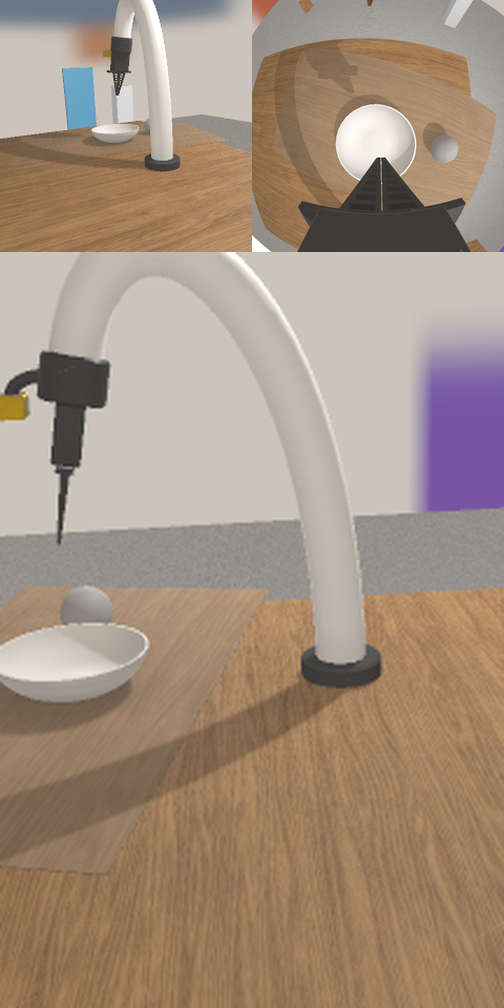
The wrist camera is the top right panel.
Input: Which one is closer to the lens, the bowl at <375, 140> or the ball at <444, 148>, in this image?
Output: The ball.
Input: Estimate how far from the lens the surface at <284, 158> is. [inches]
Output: ~12.0 inches.
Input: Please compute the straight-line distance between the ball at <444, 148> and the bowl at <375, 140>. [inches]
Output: ~6.2 inches.
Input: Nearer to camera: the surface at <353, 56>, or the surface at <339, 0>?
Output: The surface at <353, 56>.
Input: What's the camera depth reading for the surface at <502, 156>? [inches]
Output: ~42.7 inches.
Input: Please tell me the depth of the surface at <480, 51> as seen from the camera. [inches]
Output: ~46.1 inches.
